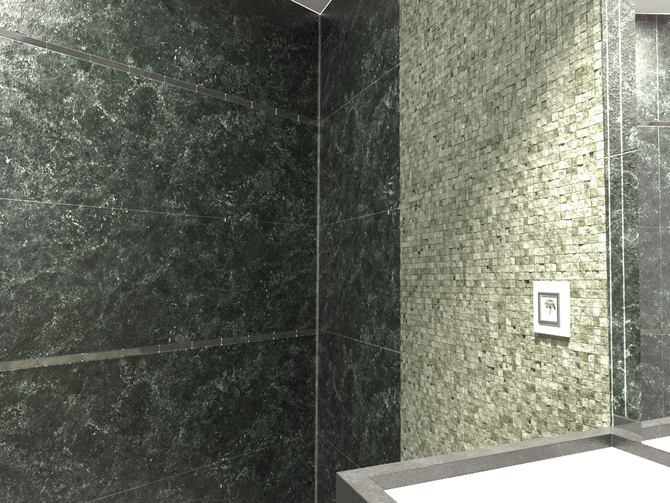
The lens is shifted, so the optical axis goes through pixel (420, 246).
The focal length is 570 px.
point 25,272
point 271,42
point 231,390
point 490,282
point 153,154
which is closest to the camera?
point 490,282

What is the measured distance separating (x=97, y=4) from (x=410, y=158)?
53.0 inches

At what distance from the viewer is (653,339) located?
108 centimetres

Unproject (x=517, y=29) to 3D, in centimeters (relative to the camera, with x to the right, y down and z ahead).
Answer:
(26, -59, 154)

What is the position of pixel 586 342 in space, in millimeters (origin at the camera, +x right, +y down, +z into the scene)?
(374, 214, 1290)

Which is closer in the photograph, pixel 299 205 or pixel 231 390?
pixel 231 390

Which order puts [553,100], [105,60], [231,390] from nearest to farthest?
[553,100] < [105,60] < [231,390]

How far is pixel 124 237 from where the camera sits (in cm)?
225

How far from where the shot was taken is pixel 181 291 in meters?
2.44

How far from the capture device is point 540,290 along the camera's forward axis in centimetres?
142

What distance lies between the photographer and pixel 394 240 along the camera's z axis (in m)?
2.23

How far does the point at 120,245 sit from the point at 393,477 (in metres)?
1.77

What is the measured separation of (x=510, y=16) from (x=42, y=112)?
1.66m

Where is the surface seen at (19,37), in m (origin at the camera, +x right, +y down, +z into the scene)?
(-1.39, -0.73, 1.98)

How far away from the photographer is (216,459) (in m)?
2.56

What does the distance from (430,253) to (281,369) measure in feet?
4.32

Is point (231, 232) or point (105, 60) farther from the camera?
point (231, 232)

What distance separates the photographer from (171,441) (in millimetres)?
2390

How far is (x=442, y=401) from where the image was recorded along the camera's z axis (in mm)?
1865

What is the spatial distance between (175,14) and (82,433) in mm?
1732

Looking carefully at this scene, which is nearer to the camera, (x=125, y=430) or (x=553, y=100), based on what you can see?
(x=553, y=100)

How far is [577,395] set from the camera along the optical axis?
1316mm

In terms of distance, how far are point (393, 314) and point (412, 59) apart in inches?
38.0
